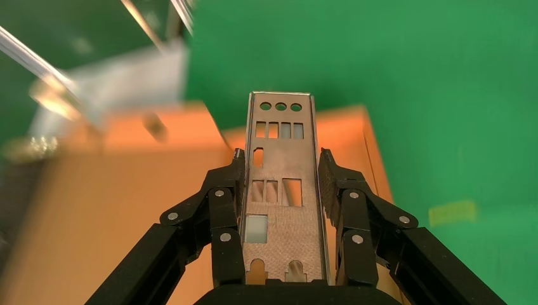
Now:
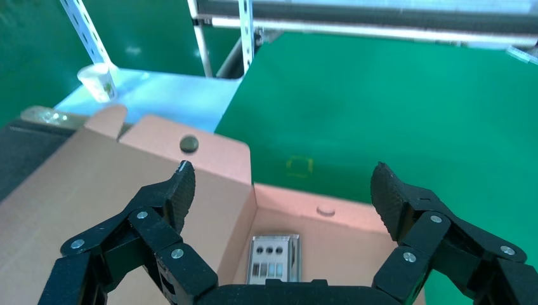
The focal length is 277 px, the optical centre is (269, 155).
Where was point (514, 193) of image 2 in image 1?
[492, 40]
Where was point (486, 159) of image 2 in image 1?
[461, 15]
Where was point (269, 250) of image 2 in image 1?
hidden
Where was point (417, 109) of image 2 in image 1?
out of view
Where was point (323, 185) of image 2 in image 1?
hidden
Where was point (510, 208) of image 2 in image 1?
[488, 57]
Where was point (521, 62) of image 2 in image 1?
out of view
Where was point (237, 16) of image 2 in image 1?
out of view
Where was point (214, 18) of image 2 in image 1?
out of view
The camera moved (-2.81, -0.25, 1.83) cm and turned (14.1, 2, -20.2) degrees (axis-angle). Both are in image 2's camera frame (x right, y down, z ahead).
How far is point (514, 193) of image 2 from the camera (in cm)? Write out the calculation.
In image 1: (492, 40)
Lens distortion: small
Without the rotation = (492, 40) rotated by (-14.1, -2, 20.2) degrees = (482, 190)
Parallax in x = 482 - 514 = -32 px
Pixels from centre = 482 - 269 = 213 px
Depth = (focal length * move right - pixels from centre * move ahead) / parallax = (277 * (-2.81) - 213 * 1.83) / (-32) = (-778.37 - 389.79) / (-32) = -1168.16 / (-32) = 36.5 cm
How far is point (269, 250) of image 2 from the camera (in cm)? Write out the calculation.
In image 1: hidden, so can't triangulate
Estimated depth: about 28.8 cm
